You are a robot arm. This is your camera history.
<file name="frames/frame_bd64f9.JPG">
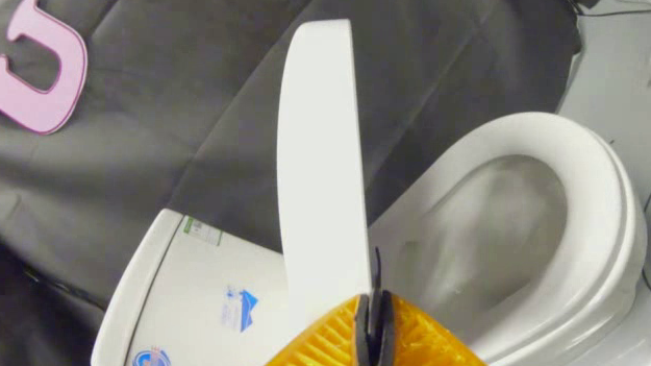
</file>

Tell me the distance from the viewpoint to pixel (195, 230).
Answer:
~21.4 inches
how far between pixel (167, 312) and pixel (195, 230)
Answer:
~7.6 inches
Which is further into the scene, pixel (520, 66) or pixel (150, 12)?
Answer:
Pixel (520, 66)
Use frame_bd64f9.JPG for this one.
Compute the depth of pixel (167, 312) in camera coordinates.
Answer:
~14.8 inches
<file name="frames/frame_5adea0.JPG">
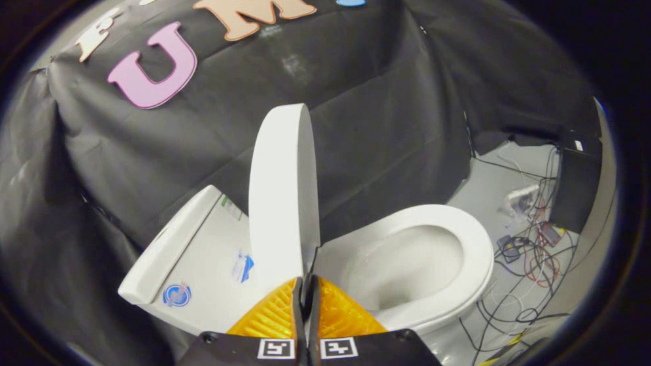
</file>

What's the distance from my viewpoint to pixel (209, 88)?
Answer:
~21.7 inches
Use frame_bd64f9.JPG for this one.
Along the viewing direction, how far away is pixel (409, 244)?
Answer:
~19.1 inches
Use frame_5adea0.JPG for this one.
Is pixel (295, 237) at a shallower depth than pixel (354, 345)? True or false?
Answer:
False
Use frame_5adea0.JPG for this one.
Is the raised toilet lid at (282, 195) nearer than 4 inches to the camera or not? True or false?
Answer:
False
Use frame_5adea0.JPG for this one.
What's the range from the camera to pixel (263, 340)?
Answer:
~2.3 inches
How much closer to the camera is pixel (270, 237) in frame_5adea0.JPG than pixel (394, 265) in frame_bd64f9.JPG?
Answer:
13.7 inches
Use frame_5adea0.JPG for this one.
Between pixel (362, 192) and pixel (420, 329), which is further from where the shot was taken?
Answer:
Pixel (362, 192)
